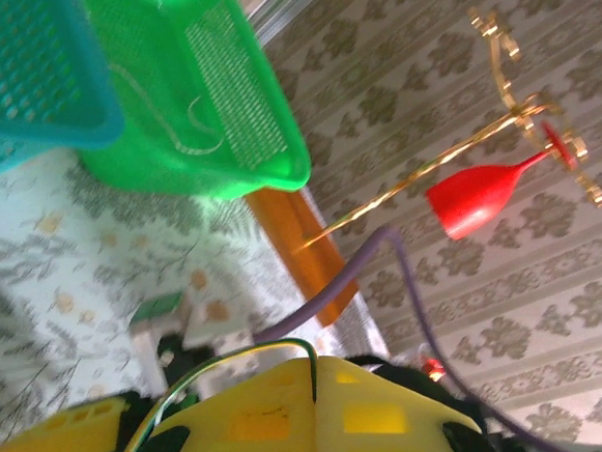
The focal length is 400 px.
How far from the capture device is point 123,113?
273mm

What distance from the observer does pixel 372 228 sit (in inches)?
27.61

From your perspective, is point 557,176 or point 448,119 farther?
point 448,119

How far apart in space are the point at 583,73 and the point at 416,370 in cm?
55.8

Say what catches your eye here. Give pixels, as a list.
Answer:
- thin yellow-green cable [232,358]

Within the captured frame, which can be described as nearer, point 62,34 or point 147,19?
point 62,34

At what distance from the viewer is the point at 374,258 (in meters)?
0.705

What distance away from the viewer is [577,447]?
0.214 meters

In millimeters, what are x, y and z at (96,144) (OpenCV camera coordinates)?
(-122, -49, 243)

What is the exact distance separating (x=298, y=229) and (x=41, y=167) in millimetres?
318

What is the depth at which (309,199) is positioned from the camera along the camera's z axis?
0.646 m

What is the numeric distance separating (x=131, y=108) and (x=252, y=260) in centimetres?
21.1

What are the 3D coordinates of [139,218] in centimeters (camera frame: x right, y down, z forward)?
(-15.0, -0.7, 37.7)

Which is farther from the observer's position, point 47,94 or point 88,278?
point 88,278

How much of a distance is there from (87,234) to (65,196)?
0.036m

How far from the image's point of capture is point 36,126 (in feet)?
0.708

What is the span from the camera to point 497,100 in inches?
23.17

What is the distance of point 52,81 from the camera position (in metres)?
0.280
